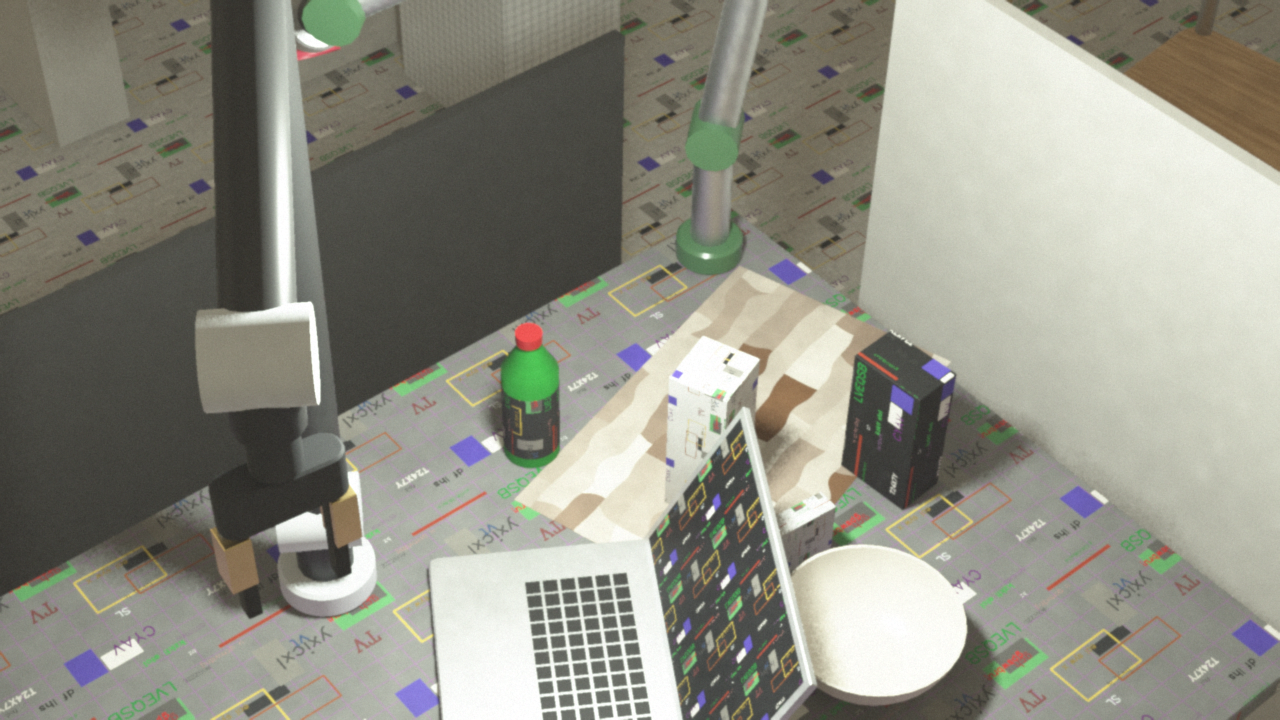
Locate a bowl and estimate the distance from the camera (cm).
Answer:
(877, 623), 222.0 cm

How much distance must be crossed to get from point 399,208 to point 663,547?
659mm

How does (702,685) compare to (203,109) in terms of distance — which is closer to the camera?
(702,685)

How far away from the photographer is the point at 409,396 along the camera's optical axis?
245.6 cm

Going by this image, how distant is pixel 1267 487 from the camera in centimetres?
257.2

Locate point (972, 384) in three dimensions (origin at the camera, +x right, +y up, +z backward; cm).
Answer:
(47.4, -3.5, -296.1)

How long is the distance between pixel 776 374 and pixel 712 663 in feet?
1.667

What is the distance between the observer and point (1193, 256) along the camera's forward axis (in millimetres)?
2493

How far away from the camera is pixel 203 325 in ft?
5.133

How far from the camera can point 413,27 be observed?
3.946m

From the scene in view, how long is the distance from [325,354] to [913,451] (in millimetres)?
664

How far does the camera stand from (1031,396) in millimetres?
2866

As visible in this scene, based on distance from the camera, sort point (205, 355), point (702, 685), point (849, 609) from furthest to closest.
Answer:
point (849, 609), point (702, 685), point (205, 355)

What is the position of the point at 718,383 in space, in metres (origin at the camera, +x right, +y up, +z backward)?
(0.083, -0.025, -2.198)

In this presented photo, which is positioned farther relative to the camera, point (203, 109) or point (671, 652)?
point (203, 109)

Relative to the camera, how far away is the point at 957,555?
2.297m

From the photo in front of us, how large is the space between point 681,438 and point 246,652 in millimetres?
515

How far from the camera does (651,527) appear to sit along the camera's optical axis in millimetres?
2281
